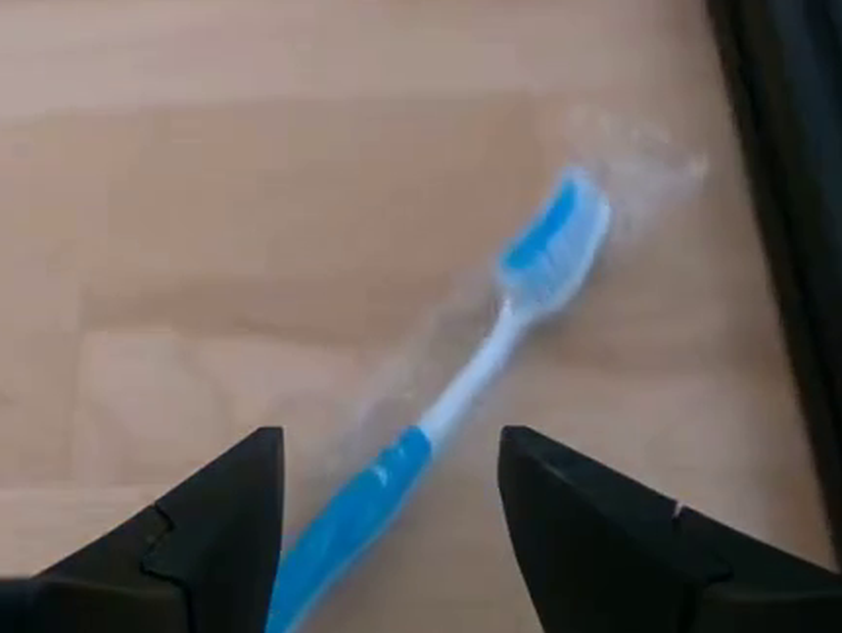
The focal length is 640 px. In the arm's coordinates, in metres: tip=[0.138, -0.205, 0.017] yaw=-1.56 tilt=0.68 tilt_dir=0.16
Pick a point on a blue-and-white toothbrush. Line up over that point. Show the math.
Blue-and-white toothbrush: at (455, 406)
Spot straight below the gripper: (393, 465)
Error right in the image ≈ 0.013 m
Error up in the image ≈ 0.012 m
Image right, in the arm's axes = (cos(yaw), sin(yaw)) = (cos(-1.56), sin(-1.56)) = (0.011, -1.000)
Image up, in the arm's axes = (-sin(yaw), cos(yaw)) = (1.000, 0.011)
Move = error right × image right + error up × image up = 0.013 × (0.011, -1.000) + 0.012 × (1.000, 0.011) = (0.012, -0.013) m
New position = tip + move = (0.138, -0.205) + (0.012, -0.013) = (0.150, -0.218) m
Distance to move = √(0.012² + (-0.013)²) = 0.018 m
Lined up already (within 0.02 m)? 0.018 < 0.02, so yes
